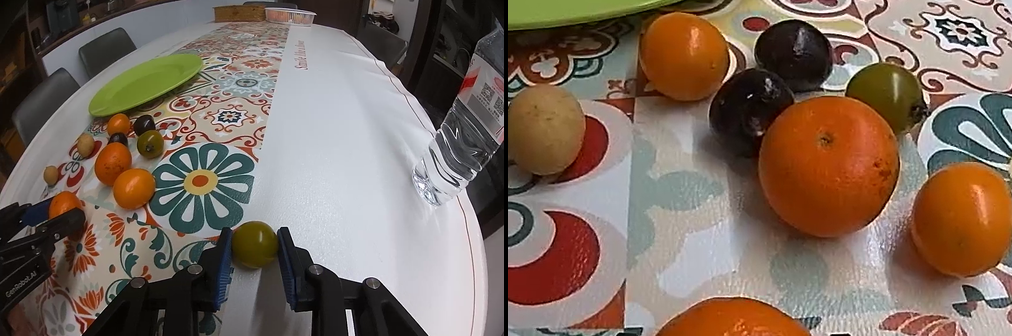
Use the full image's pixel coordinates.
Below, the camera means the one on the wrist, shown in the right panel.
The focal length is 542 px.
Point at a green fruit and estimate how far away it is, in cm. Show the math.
Location: (885, 92)
Opposite edges: (861, 70), (922, 116)
Size in the image = sqrt((922 - 861)^2 + (116 - 70)^2) = 76 px
Actual size ≈ 2.6 cm
Distance = focal length * actual size / size in the image = 542 * 2.6 / 76 = 18.5 cm
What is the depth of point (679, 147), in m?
0.18
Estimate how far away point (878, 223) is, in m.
0.17
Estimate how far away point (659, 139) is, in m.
0.18
